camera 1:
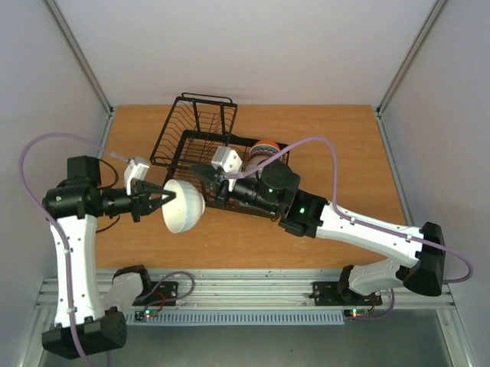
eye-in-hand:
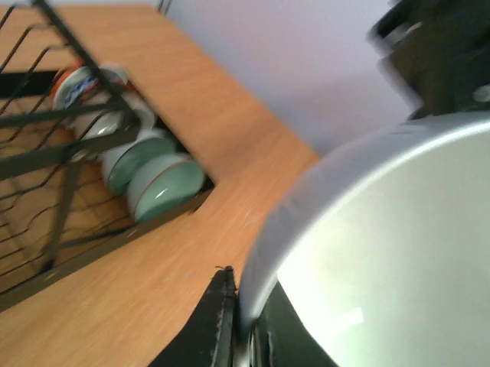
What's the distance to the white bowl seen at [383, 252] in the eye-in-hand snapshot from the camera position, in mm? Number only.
129
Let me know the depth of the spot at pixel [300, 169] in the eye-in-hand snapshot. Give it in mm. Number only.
752
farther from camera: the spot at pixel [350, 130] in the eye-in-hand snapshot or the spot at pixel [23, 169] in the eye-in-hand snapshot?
spot at pixel [350, 130] in the eye-in-hand snapshot
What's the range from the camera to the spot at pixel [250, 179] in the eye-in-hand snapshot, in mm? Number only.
637
